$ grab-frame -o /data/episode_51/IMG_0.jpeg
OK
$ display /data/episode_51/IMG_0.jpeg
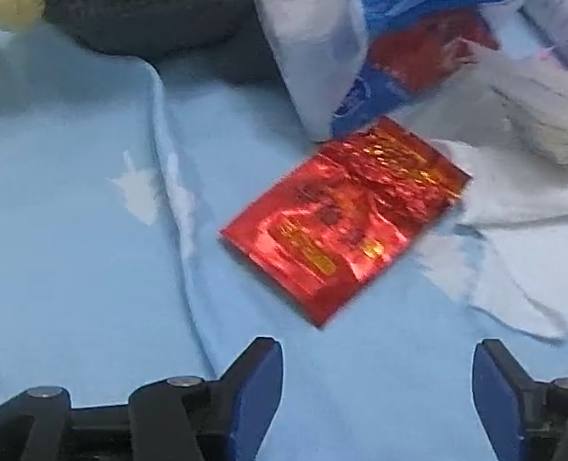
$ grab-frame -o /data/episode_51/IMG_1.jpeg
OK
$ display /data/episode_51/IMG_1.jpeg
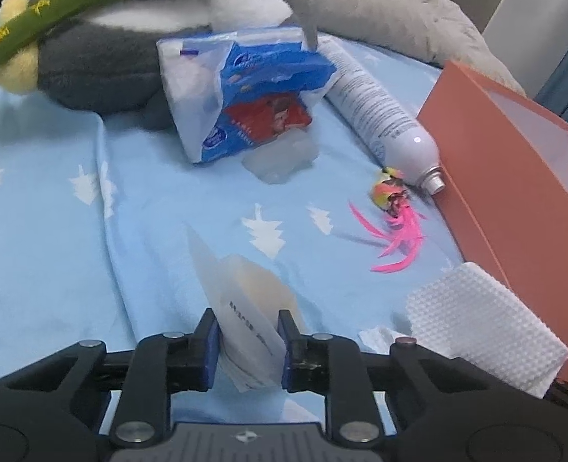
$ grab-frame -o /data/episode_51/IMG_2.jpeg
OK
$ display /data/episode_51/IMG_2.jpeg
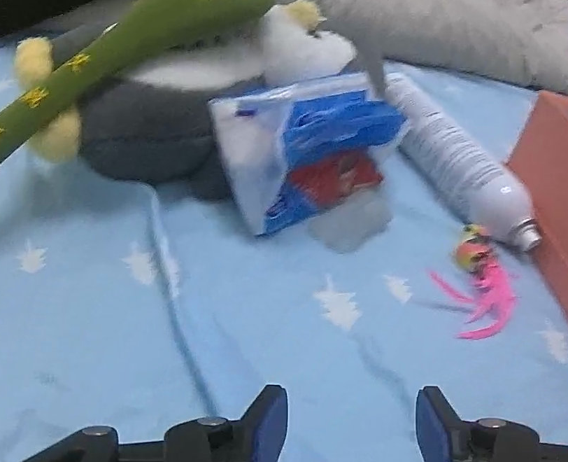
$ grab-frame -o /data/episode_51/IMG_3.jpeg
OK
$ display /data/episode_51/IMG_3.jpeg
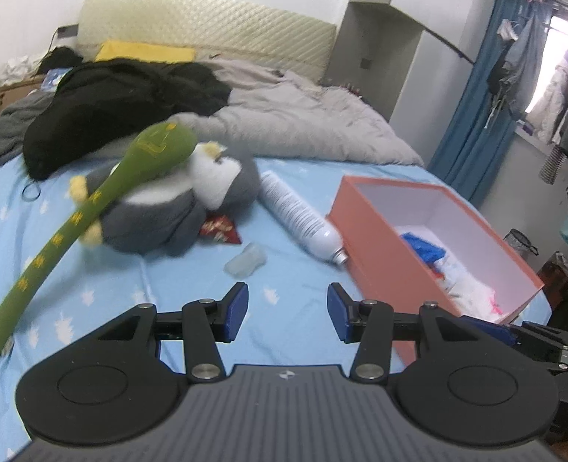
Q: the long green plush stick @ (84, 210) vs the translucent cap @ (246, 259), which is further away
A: The translucent cap.
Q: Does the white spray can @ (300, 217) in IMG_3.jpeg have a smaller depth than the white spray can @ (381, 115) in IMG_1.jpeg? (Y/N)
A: N.
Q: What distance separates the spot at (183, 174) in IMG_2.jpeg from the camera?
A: 14.9 in.
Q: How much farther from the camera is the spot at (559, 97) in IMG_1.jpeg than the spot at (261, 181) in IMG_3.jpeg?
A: 52.7 in.
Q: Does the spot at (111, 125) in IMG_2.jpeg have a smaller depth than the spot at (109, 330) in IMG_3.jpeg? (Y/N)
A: N.
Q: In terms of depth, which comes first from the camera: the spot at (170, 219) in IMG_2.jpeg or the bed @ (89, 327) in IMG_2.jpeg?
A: The bed @ (89, 327) in IMG_2.jpeg.
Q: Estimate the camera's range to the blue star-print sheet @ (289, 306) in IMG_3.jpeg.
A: 14.4 in.
